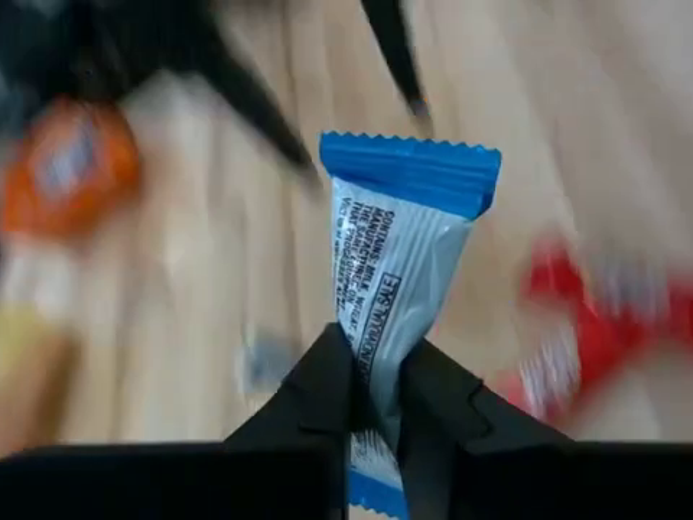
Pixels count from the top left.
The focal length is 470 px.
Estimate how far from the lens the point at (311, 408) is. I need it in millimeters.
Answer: 67
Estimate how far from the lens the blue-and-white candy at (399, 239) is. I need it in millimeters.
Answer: 85
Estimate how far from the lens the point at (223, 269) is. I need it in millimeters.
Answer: 352
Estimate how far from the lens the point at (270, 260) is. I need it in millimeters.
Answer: 334
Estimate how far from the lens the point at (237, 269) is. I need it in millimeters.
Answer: 345
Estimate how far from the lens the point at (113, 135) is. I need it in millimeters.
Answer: 436
